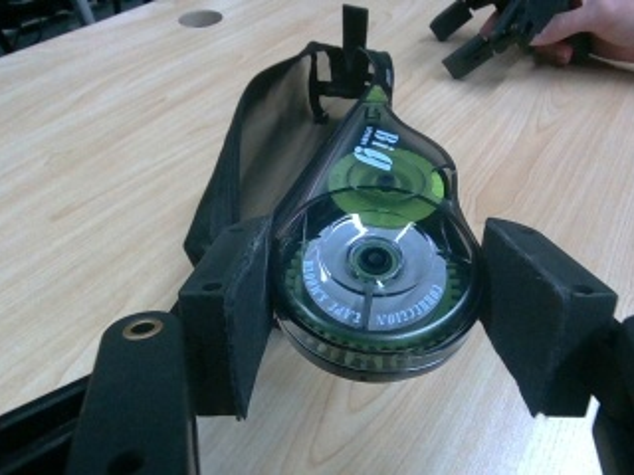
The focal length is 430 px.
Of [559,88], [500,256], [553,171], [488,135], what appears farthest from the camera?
[559,88]

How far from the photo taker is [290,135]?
12.45 inches

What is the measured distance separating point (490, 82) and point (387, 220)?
1.181 ft

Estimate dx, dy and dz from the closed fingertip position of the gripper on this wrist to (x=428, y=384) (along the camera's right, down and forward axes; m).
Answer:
(0.039, 0.063, 0.091)

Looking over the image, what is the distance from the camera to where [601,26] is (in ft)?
1.173

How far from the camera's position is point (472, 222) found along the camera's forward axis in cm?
27.3

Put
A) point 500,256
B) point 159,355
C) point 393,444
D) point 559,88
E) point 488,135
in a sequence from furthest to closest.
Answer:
point 559,88, point 488,135, point 393,444, point 500,256, point 159,355

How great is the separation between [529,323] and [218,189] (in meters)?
0.151

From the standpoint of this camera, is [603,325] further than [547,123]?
No

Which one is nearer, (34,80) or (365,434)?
(365,434)

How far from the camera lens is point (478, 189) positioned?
0.967ft

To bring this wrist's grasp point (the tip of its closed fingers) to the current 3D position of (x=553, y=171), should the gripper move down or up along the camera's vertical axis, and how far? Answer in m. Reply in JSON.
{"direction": "up", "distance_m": 0.056}

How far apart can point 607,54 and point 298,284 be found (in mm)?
450

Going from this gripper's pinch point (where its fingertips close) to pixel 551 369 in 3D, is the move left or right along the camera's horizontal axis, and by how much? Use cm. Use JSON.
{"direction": "right", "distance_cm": 2.5}

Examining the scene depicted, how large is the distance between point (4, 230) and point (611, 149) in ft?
1.422

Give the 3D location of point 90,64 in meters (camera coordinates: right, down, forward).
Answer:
(-0.219, -0.168, 0.425)

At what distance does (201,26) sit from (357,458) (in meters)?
0.468

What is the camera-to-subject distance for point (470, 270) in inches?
3.59

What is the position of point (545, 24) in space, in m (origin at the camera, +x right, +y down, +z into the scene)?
(0.194, -0.181, 0.354)

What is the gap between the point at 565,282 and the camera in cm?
6.9

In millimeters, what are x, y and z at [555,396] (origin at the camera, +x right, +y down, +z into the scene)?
(42, 28, 73)

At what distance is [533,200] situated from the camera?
28.6cm

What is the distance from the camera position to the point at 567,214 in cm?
27.7

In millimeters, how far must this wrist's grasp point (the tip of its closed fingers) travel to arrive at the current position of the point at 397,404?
113

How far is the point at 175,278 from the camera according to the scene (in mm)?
249

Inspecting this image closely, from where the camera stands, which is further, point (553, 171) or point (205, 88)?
point (205, 88)

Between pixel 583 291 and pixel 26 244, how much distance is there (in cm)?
29.8
